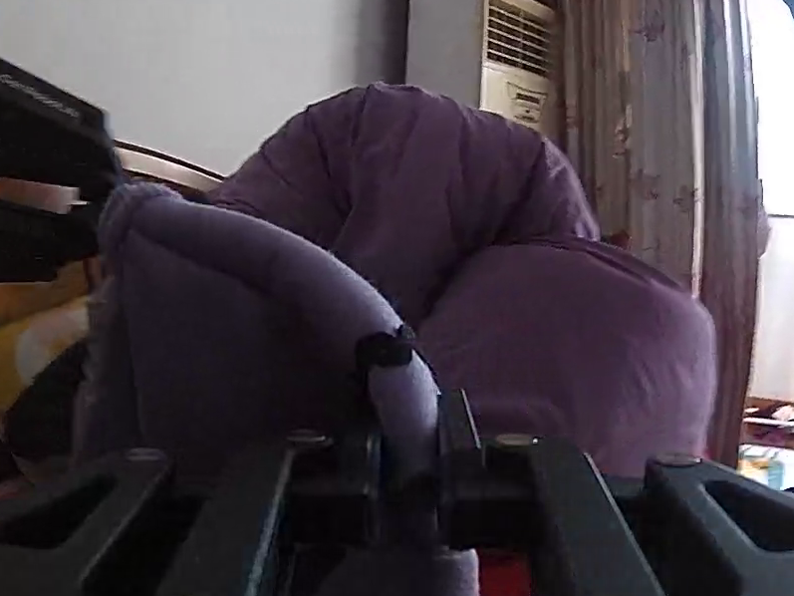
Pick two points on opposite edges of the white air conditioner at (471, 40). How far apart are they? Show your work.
Real size: about 51.2 cm
Edge pixels: (409, 16), (556, 73)
Apparent size = sqrt((556 - 409)^2 + (73 - 16)^2) = 158 px
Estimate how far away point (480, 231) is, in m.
0.872
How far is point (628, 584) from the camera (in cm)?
6.3
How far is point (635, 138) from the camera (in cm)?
226.1
